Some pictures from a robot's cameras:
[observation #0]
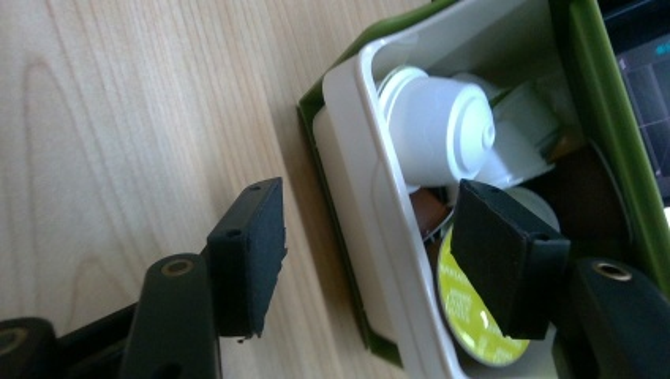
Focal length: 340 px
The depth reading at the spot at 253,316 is 2.8 in.
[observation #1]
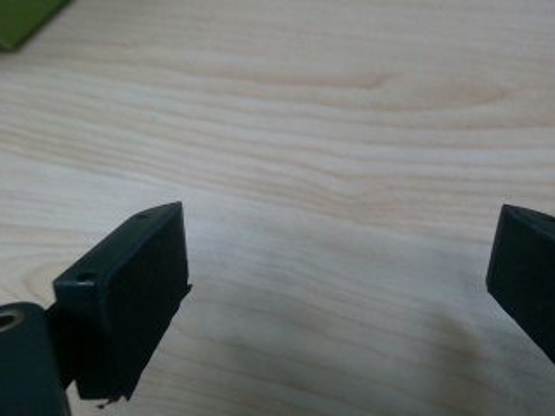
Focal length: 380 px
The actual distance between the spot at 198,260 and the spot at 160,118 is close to 3.0 in.
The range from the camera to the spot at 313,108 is 6.5 in.
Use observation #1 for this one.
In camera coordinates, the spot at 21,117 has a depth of 7.1 in.
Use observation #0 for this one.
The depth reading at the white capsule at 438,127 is 4.8 in.
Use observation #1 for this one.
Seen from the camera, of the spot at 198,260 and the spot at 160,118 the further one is the spot at 160,118.
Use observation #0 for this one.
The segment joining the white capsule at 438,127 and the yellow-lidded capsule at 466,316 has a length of 2.6 in.
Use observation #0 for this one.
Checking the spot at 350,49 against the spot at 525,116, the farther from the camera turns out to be the spot at 525,116.
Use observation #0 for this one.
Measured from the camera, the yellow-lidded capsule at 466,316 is 4.6 in away.
